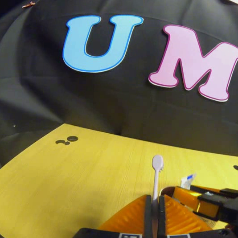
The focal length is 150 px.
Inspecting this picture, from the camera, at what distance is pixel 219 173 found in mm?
441

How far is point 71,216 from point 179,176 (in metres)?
0.39

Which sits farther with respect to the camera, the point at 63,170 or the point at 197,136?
the point at 197,136

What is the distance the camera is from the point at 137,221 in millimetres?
80

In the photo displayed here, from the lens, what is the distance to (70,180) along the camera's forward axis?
382mm

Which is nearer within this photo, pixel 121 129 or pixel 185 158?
pixel 185 158

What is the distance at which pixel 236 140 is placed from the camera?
53.0 cm

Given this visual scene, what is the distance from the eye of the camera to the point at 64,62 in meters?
0.55

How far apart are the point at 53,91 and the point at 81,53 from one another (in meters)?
0.24

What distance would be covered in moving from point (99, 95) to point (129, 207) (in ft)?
1.80

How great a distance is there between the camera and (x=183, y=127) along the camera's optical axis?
1.896 ft

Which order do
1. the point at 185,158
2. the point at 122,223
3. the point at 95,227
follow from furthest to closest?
the point at 185,158 → the point at 95,227 → the point at 122,223

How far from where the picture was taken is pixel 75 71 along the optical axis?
1.870ft

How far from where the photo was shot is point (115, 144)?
24.07 inches

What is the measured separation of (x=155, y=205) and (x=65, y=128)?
2.230ft

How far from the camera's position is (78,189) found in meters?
0.35

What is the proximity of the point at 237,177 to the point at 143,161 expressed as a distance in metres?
0.43

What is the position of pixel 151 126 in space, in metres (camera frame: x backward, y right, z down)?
(-0.624, 0.144, 0.039)

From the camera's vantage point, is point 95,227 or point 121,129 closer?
point 95,227

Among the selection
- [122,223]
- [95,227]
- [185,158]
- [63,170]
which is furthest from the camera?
[185,158]

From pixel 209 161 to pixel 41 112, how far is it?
882mm

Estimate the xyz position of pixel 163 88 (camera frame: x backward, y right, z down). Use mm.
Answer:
(-530, 169, -138)

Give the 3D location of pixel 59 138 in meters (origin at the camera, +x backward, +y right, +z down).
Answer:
(-0.604, -0.277, 0.091)
